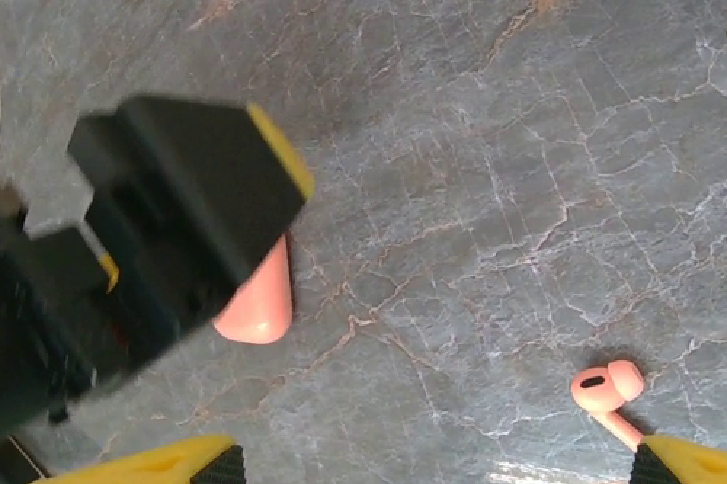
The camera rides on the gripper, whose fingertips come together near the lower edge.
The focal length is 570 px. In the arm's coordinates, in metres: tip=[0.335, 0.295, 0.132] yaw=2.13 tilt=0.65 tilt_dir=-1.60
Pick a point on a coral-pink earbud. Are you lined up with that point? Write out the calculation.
Coral-pink earbud: pixel (607, 388)
Spot straight below the gripper: (619, 320)
Error right in the image ≈ -0.001 m
Error up in the image ≈ -0.020 m
Image right, in the arm's axes = (cos(yaw), sin(yaw)) = (cos(2.13), sin(2.13)) = (-0.531, 0.848)
Image up, in the arm's axes = (-sin(yaw), cos(yaw)) = (-0.848, -0.531)
Move = error right × image right + error up × image up = -0.001 × (-0.531, 0.848) + (-0.020) × (-0.848, -0.531) = (0.017, 0.010) m
Goal = tip + move = (0.335, 0.295) + (0.017, 0.010) = (0.352, 0.305) m
Distance to move = √(0.017² + 0.010²) = 0.01972 m
Lined up (within 0.02 m)? 0.01972 < 0.02, so yes
